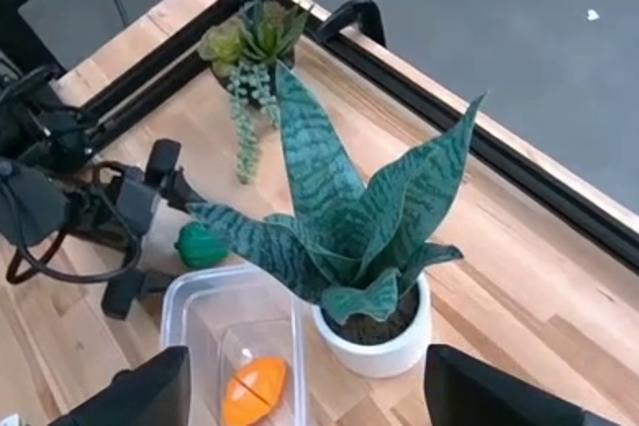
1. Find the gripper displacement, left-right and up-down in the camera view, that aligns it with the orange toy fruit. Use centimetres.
Left: 1.9cm; down: 19.9cm.
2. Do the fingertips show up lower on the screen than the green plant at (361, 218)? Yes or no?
Yes.
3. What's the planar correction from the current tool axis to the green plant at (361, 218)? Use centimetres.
Right: 5.5cm; down: 3.5cm.
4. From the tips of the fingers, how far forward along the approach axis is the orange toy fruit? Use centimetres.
31.2cm.
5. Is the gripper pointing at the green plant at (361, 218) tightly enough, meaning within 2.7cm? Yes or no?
No.
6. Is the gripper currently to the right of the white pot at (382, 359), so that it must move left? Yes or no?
No.
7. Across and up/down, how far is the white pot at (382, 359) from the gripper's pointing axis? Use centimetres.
Right: 8.2cm; down: 15.4cm.
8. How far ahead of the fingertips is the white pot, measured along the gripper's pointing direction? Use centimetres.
27.6cm.
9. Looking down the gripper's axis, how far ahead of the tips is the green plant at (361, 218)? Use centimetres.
26.0cm.
